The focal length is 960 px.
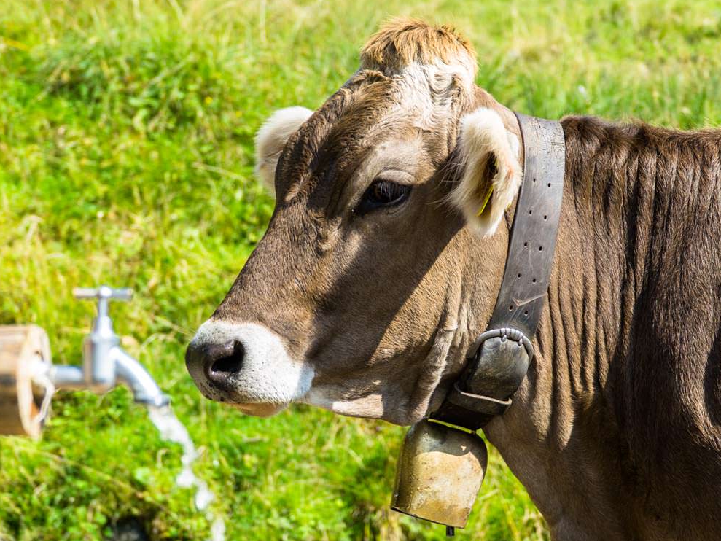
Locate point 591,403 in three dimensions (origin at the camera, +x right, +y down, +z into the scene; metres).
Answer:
(0.70, 0.40, 2.92)

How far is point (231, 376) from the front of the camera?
2.70m

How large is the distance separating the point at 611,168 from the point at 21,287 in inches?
136

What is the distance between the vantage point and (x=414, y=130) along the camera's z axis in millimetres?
2838

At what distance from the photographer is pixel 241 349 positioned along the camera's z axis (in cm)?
270

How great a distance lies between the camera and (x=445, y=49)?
299cm

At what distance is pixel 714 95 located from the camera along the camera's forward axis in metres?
5.67

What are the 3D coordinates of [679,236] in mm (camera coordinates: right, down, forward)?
(933, -99, 2815)

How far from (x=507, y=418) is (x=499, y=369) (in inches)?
9.5

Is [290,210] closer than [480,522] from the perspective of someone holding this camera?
Yes

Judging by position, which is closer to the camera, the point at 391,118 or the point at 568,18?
the point at 391,118

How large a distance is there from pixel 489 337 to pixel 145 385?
1.07 m

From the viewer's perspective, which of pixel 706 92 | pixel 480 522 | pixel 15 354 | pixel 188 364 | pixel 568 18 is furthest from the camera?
pixel 568 18

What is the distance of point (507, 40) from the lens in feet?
24.1

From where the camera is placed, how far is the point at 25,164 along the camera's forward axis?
19.6 feet

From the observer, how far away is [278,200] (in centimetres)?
296

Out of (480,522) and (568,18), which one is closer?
(480,522)

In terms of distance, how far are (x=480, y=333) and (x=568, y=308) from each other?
0.30 m

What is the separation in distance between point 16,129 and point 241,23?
1866mm

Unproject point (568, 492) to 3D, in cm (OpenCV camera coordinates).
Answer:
(64, 68, 294)

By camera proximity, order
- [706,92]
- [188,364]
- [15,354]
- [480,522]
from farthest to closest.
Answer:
[706,92] → [480,522] → [188,364] → [15,354]

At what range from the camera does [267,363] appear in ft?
8.91

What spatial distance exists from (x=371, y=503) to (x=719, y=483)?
221 cm
